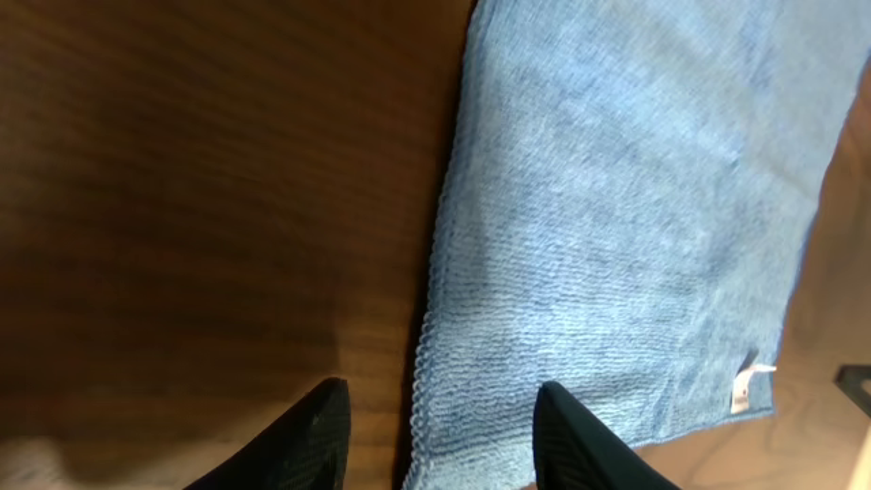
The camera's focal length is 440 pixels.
Question: which direction should the robot hand go, and how much, to face the blue cloth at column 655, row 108 straight on
Use cm.
Answer: Slide 7.9 centimetres right and 4.7 centimetres up.

Question: distance left right from fingers to the tag (cm)?
Answer: For the tag: 19.5 centimetres right.

Question: Question for the scene: gripper goes 30 centimetres ahead in its facing direction — is the tag still beyond it? (yes/no)
Answer: No

Question: How far forward until the jaws are level with the blue cloth (cm)?
Answer: 9.4 centimetres from the fingertips.

